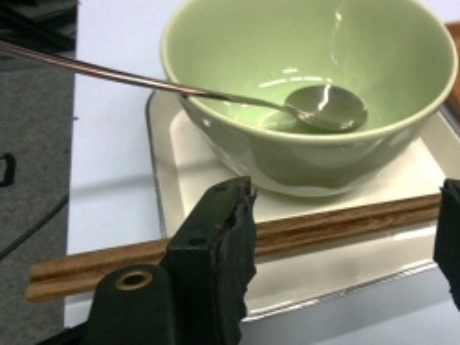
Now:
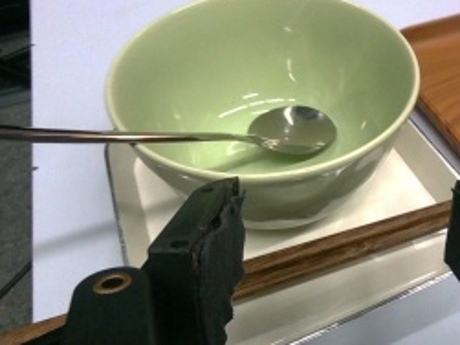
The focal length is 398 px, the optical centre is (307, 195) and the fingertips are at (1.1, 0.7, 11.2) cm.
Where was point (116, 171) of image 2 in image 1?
[155, 128]
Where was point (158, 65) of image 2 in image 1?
[211, 28]
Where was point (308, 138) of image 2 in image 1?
[339, 116]
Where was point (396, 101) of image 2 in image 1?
[429, 91]
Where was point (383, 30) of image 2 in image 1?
[427, 22]
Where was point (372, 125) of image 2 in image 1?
[402, 110]
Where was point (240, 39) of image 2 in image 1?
[289, 15]
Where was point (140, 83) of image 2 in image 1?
[192, 43]
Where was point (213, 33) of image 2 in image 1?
[264, 5]
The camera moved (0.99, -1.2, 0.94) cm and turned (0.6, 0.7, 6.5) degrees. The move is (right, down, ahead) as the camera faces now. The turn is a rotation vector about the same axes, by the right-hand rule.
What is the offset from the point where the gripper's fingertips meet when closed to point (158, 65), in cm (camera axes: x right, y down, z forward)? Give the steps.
Same point in image 1: (211, 28)
Lens distortion: small
Corrected for the turn = (211, 28) rotated by (-0.6, -0.7, -6.5) degrees = (188, 45)
Parallax in x = 188 - 158 = 30 px
Pixels from centre = 188 - 307 = -119 px
Depth = (focal length · move right - pixels from centre · move ahead) / parallax = (398 · 0.99 - (-119) · 0.94) / 30 = (394.02 - (-111.86)) / 30 = 505.88 / 30 = 16.9 cm
Right of the camera = (x - centre x) · depth / focal length = (158 - 307) · 16.9 / 398 = -6.3 cm
Down from the camera = (y - centre y) · depth / focal length = (65 - 195) · 16.9 / 398 = -5.5 cm
Offset = (right, down, depth) - fingertips = (-6.3, -5.5, 16.9) - (1.1, 0.7, 11.2) = (-7.4, -6.2, 5.7) cm
Between the fingers? no
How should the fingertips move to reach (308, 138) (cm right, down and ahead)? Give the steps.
Same point in image 1: (339, 116)
Lens distortion: small
Corrected for the turn = (339, 116) rotated by (-0.6, -0.7, -6.5) degrees = (325, 118)
Parallax in y = 118 - 138 = -20 px
Pixels from centre = 118 - 195 = -77 px
Depth = (focal length · move down - pixels from centre · move ahead) / parallax = (398 · (-1.2) - (-77) · 0.94) / (-20) = (-477.6 - (-72.38)) / (-20) = -405.22 / (-20) = 20.3 cm
Right of the camera = (x - centre x) · depth / focal length = (308 - 307) · 20.3 / 398 = 0.1 cm
Down from the camera = (y - centre y) · depth / focal length = (138 - 195) · 20.3 / 398 = -2.9 cm
Offset = (right, down, depth) - fingertips = (0.1, -2.9, 20.3) - (1.1, 0.7, 11.2) = (-1.0, -3.6, 9.1) cm
Between the fingers? no
